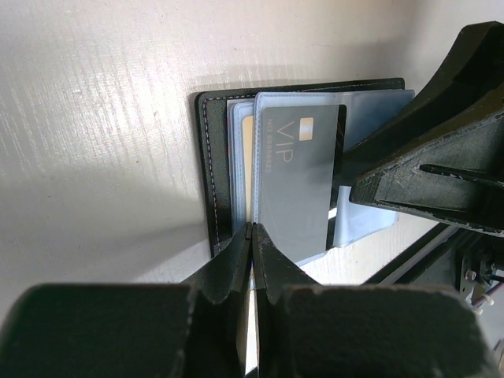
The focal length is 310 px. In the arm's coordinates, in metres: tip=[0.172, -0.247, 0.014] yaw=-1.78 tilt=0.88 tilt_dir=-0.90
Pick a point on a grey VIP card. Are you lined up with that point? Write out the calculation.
Grey VIP card: at (298, 135)
Going straight down, the gripper lands at: (240, 224)
Error right in the picture ~ 0.026 m
Error up in the picture ~ 0.043 m
Picture right, in the arm's axes = (cos(yaw), sin(yaw)) = (cos(-1.78), sin(-1.78)) = (-0.208, -0.978)
Picture up, in the arm's axes = (-sin(yaw), cos(yaw)) = (0.978, -0.208)
Move = error right * picture right + error up * picture up = 0.026 * (-0.208, -0.978) + 0.043 * (0.978, -0.208) = (0.037, -0.034) m
Target = tip + move = (0.172, -0.247) + (0.037, -0.034) = (0.209, -0.281) m
Distance to move = sqrt(0.037**2 + (-0.034)**2) = 0.050 m
Lined up (within 0.02 m)? 0.050 >= 0.02, so no
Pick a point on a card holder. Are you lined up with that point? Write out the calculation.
Card holder: at (210, 102)
Going straight down, the gripper lands at: (240, 224)
Error right in the picture ~ -0.018 m
Error up in the picture ~ 0.059 m
Picture right, in the arm's axes = (cos(yaw), sin(yaw)) = (cos(-1.78), sin(-1.78)) = (-0.208, -0.978)
Picture up, in the arm's axes = (-sin(yaw), cos(yaw)) = (0.978, -0.208)
Move = error right * picture right + error up * picture up = -0.018 * (-0.208, -0.978) + 0.059 * (0.978, -0.208) = (0.061, 0.005) m
Target = tip + move = (0.172, -0.247) + (0.061, 0.005) = (0.233, -0.242) m
Distance to move = sqrt(0.061**2 + 0.005**2) = 0.061 m
Lined up (within 0.02 m)? 0.061 >= 0.02, so no
